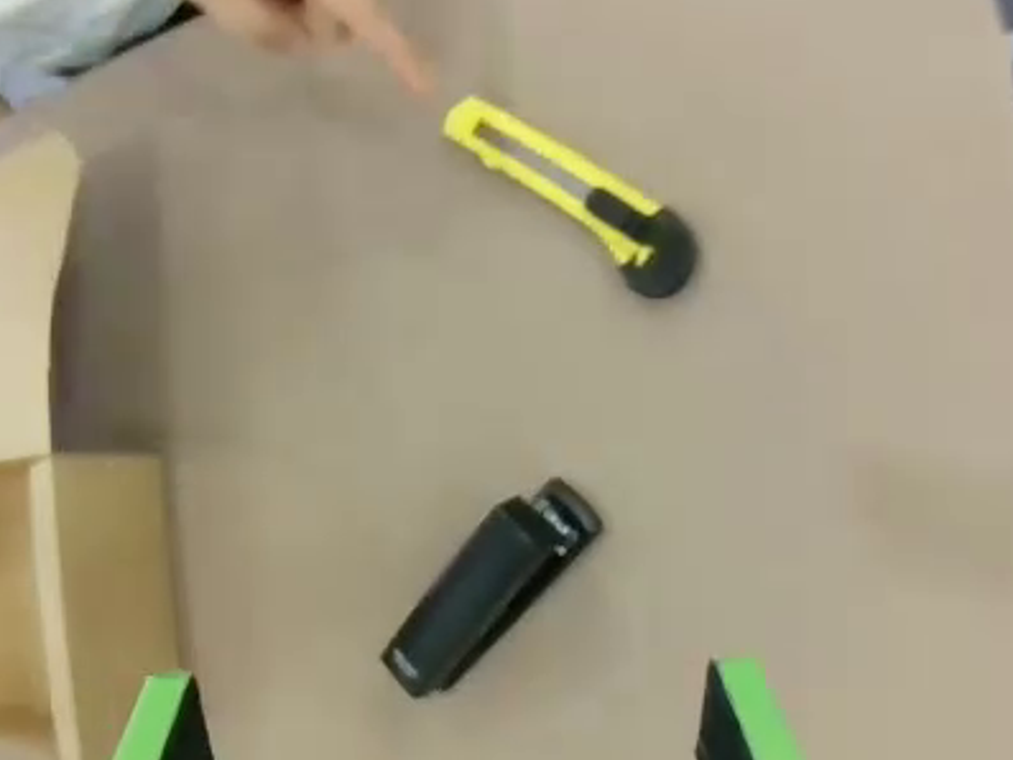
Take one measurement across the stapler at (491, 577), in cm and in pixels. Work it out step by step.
Actual size ~ 12.1 cm
Endpoints: (395, 678), (576, 490)
Size in pixels = sqrt((576 - 395)**2 + (678 - 490)**2) = 261 px
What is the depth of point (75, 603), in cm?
48.2
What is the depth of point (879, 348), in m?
0.354
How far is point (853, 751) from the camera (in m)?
0.354
